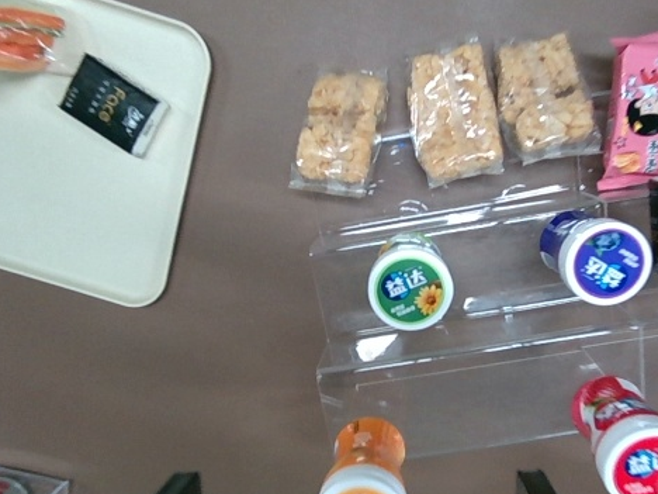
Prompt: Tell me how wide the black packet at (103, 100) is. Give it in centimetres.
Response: About 5.2 cm, judging by the image.

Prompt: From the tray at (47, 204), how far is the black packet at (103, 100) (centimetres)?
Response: The distance is about 12.6 cm.

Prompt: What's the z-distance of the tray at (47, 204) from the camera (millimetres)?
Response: About 511 mm.

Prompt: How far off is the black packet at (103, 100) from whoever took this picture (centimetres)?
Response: I'd estimate 46.0 cm.

